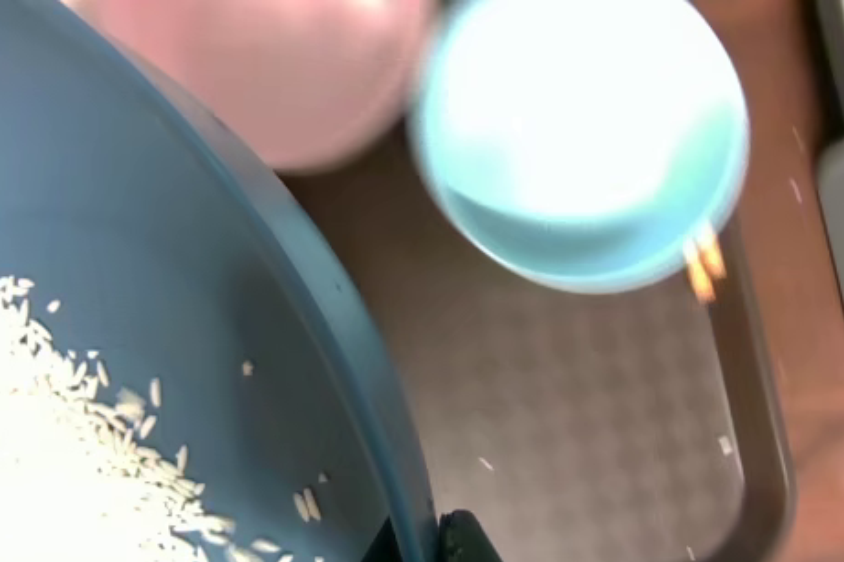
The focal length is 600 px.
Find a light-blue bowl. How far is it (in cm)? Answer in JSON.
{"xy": [579, 119], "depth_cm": 25.9}
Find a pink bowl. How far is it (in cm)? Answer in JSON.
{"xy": [295, 64], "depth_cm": 25.4}
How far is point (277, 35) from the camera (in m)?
0.254
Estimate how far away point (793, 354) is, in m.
0.261
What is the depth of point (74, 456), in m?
0.133
